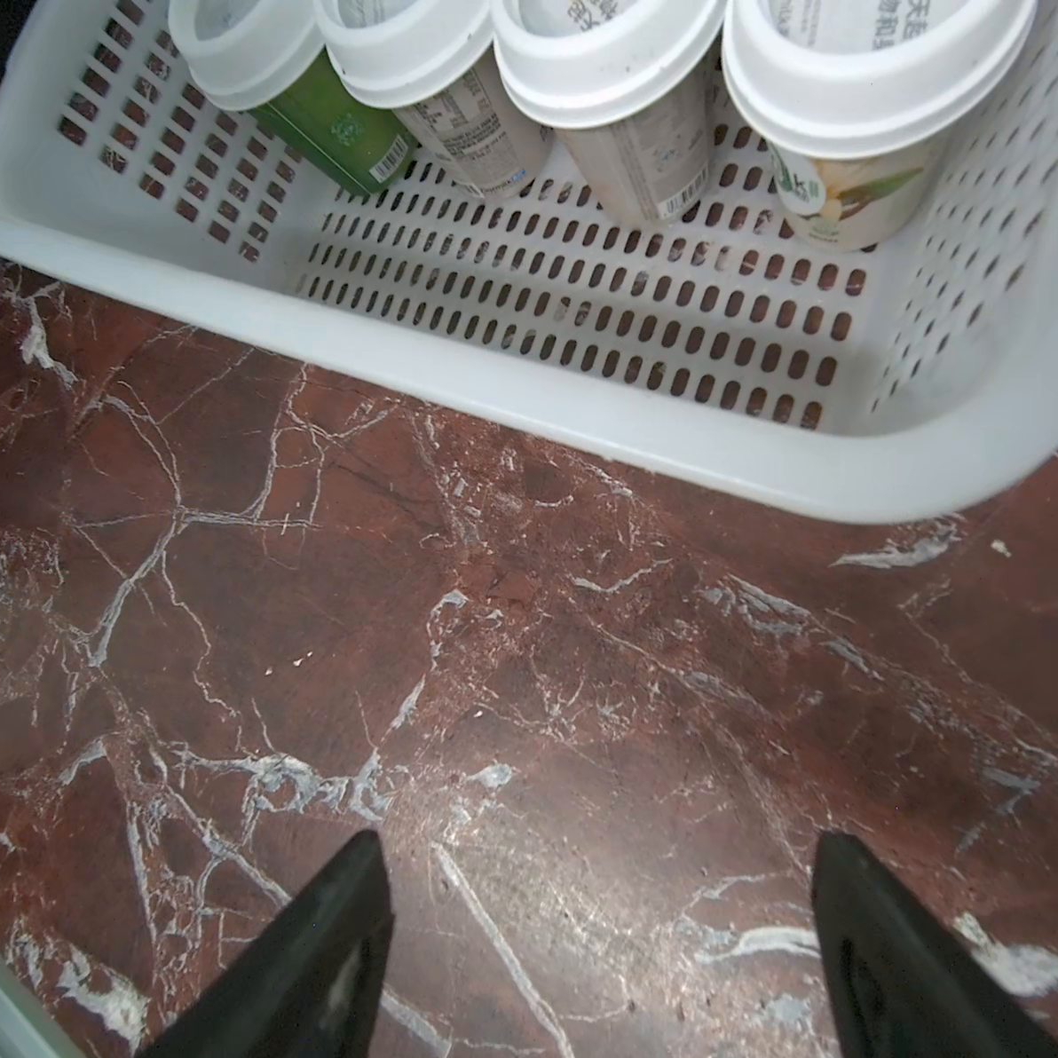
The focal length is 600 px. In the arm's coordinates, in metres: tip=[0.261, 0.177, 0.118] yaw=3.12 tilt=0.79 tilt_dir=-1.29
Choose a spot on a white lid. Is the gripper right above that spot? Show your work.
White lid: at (838, 105)
Going straight down, the gripper lands at: (697, 787)
Error right in the image ~ 0.053 m
Error up in the image ~ 0.151 m
Image right, in the arm's axes = (cos(yaw), sin(yaw)) = (cos(3.12), sin(3.12)) = (-1.000, 0.022)
Image up, in the arm's axes = (-sin(yaw), cos(yaw)) = (-0.022, -1.000)
Move = error right * image right + error up * image up = 0.053 * (-1.000, 0.022) + 0.151 * (-0.022, -1.000) = (-0.056, -0.150) m
New position = tip + move = (0.261, 0.177) + (-0.056, -0.150) = (0.205, 0.027) m
Length of the move = sqrt((-0.056)**2 + (-0.150)**2) = 0.160 m
Lined up (within 0.02 m)? 0.160 >= 0.02, so no
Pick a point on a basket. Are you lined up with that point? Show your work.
Basket: at (844, 386)
Going straight down, the gripper lands at: (697, 787)
Error right in the image ~ 0.056 m
Error up in the image ~ 0.120 m
Image right, in the arm's axes = (cos(yaw), sin(yaw)) = (cos(3.12), sin(3.12)) = (-1.000, 0.022)
Image up, in the arm's axes = (-sin(yaw), cos(yaw)) = (-0.022, -1.000)
Move = error right * image right + error up * image up = 0.056 * (-1.000, 0.022) + 0.120 * (-0.022, -1.000) = (-0.059, -0.119) m
New position = tip + move = (0.261, 0.177) + (-0.059, -0.119) = (0.202, 0.058) m
Length of the move = sqrt((-0.059)**2 + (-0.119)**2) = 0.133 m
Lined up (within 0.02 m)? 0.133 >= 0.02, so no
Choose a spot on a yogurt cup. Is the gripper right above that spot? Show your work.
Yogurt cup: at (412, 50)
Going straight down, the gripper lands at: (697, 787)
Error right in the image ~ -0.069 m
Error up in the image ~ 0.211 m
Image right, in the arm's axes = (cos(yaw), sin(yaw)) = (cos(3.12), sin(3.12)) = (-1.000, 0.022)
Image up, in the arm's axes = (-sin(yaw), cos(yaw)) = (-0.022, -1.000)
Move = error right * image right + error up * image up = -0.069 * (-1.000, 0.022) + 0.211 * (-0.022, -1.000) = (0.064, -0.213) m
New position = tip + move = (0.261, 0.177) + (0.064, -0.213) = (0.325, -0.036) m
Length of the move = sqrt(0.064**2 + (-0.213)**2) = 0.222 m
Lined up (within 0.02 m)? 0.222 >= 0.02, so no
